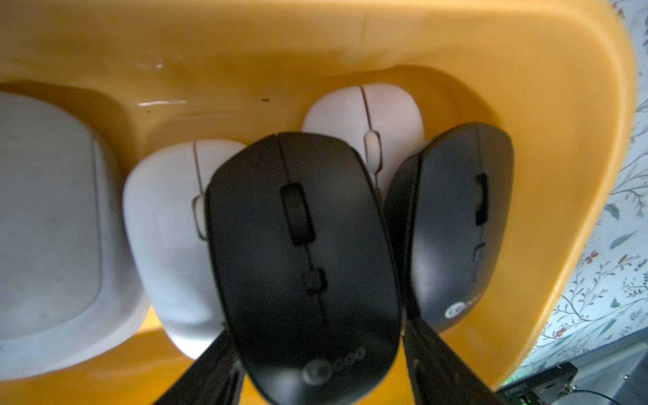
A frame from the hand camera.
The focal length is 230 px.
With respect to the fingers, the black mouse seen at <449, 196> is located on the right.
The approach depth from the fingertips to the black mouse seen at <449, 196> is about 0.8 centimetres.
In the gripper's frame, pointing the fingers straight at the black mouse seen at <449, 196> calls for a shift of 4.3 centimetres right and 5.4 centimetres up.
